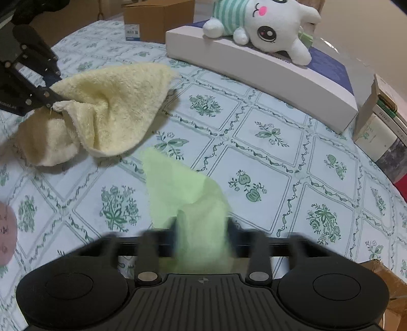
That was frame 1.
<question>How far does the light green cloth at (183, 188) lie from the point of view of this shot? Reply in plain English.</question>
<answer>The depth is 16.1 centimeters.</answer>
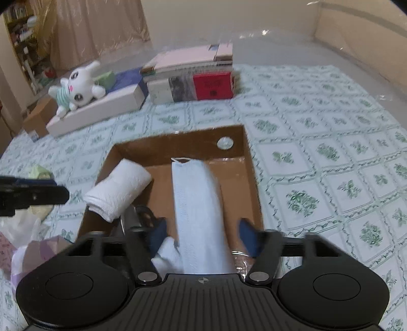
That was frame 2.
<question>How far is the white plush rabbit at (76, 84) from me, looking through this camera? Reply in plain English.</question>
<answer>That's 40.9 centimeters.</answer>
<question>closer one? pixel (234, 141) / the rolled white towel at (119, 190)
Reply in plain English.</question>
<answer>Going with the rolled white towel at (119, 190).</answer>
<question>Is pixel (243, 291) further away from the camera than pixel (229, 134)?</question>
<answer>Nope</answer>
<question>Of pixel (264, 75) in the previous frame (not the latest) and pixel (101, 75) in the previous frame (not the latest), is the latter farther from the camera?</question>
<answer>Nope</answer>
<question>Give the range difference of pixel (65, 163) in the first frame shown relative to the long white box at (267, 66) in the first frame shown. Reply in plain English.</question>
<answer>Close to -5.7 centimeters.</answer>
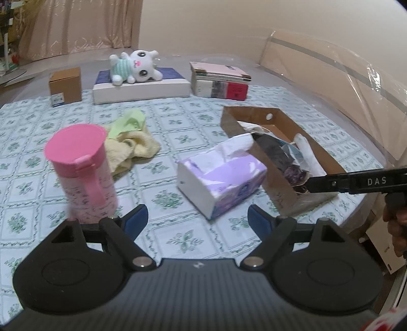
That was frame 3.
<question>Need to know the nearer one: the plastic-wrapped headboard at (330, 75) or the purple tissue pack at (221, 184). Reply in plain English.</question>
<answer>Going with the purple tissue pack.</answer>
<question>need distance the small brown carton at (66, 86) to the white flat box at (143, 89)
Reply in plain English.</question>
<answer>Roughly 29.2 centimeters.</answer>
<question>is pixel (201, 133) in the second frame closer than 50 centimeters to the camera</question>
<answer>Yep</answer>
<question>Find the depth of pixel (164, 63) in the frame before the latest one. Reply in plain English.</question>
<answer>Somewhere near 42.1 centimeters.</answer>
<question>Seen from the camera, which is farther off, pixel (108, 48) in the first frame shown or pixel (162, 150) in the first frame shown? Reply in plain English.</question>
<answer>Pixel (108, 48) in the first frame shown, I'd say.</answer>
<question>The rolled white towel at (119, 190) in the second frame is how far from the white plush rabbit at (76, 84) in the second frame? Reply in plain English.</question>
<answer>Straight line: 41.6 centimeters.</answer>
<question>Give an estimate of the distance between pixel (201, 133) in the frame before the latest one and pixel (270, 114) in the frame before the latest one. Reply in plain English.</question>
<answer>I get 19.4 centimeters.</answer>
